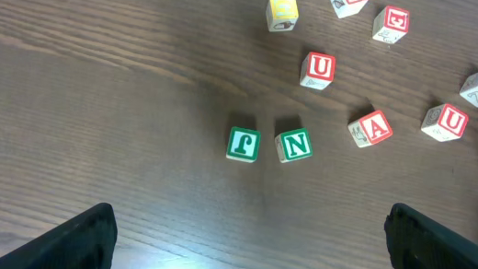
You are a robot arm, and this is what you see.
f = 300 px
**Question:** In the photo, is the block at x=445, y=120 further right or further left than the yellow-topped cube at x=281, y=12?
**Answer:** Right.

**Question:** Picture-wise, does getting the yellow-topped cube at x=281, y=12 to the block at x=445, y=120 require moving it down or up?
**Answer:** Down.

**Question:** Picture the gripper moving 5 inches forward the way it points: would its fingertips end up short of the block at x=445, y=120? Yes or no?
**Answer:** Yes.

